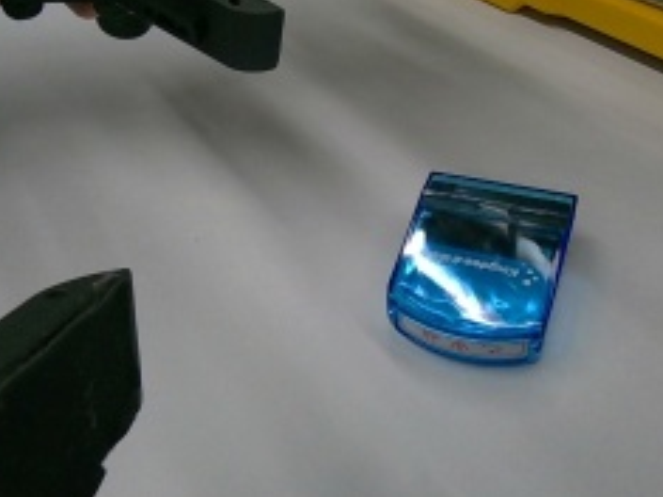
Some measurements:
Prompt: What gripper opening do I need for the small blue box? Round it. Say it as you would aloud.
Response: Five centimetres

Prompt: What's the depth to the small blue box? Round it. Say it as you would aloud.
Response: Eighteen centimetres

